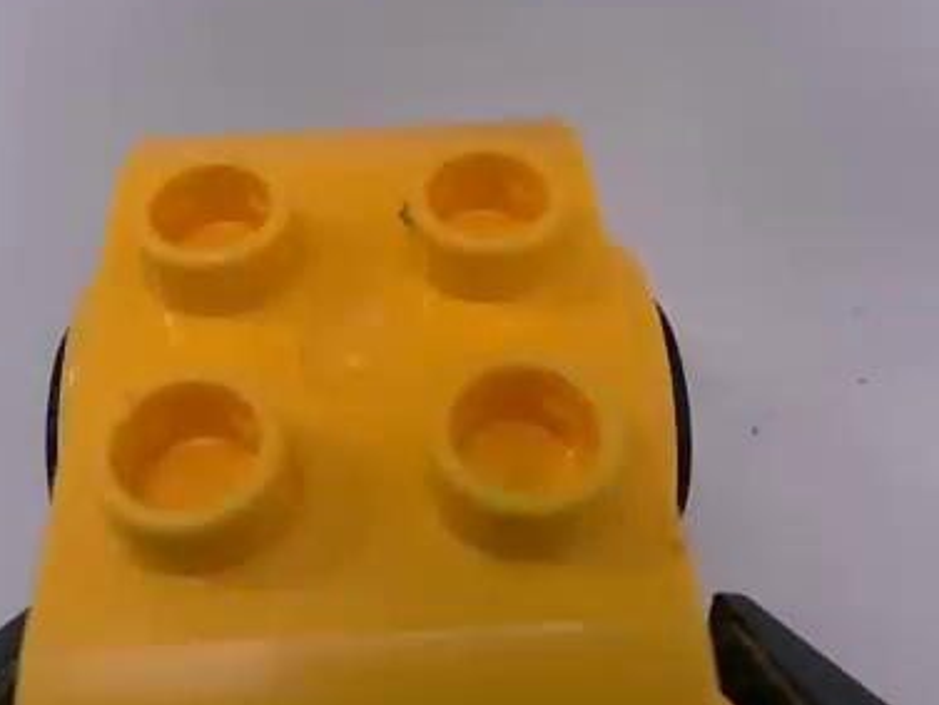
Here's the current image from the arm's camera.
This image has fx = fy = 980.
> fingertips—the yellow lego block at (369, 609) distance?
Around 3.4 centimeters
